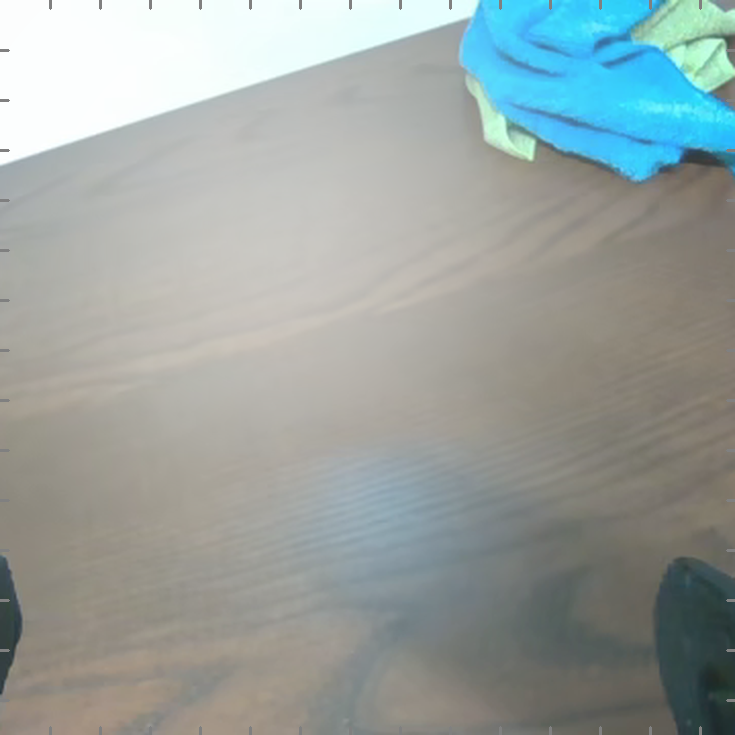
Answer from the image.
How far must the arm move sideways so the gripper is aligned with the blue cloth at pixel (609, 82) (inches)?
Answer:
7.1 right
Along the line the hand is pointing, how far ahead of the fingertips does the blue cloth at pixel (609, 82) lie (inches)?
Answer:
15.5
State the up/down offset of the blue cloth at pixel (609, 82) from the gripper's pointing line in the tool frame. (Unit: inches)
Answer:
2.4 up
